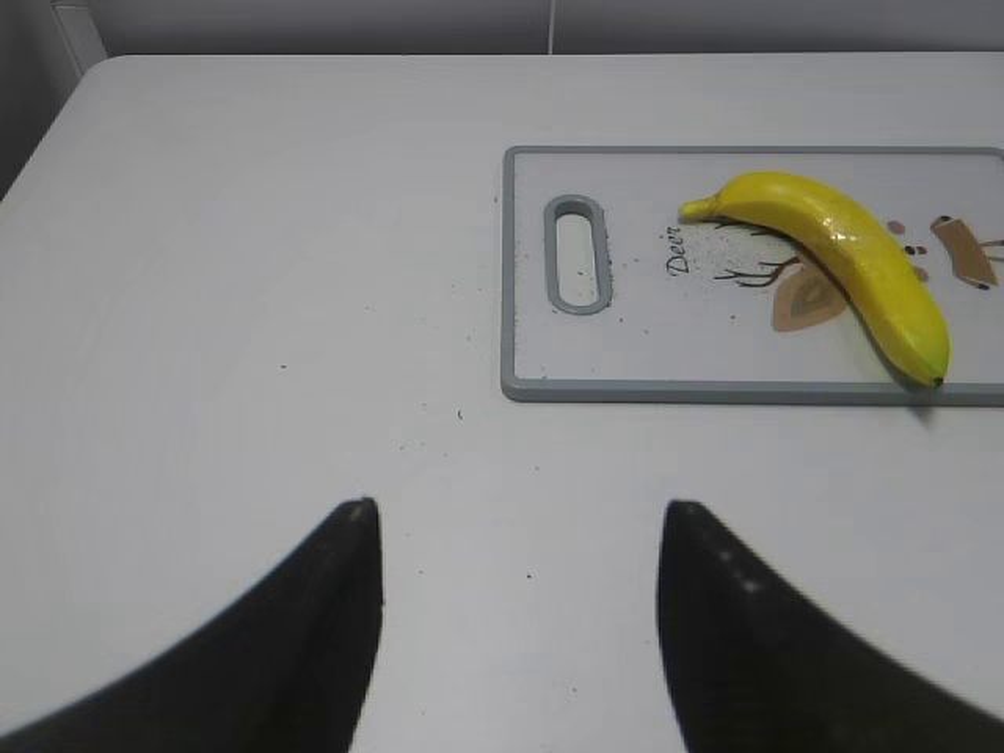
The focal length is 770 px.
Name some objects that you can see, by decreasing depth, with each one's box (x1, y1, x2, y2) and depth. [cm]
1. gray cutting board: [502, 147, 1004, 405], 45.4 cm
2. yellow banana: [679, 173, 951, 387], 41.4 cm

